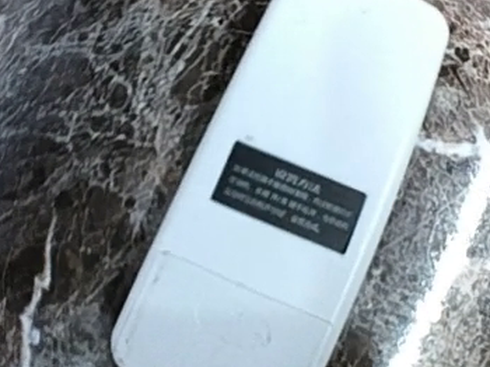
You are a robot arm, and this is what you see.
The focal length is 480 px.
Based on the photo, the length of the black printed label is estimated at 0.04 meters.
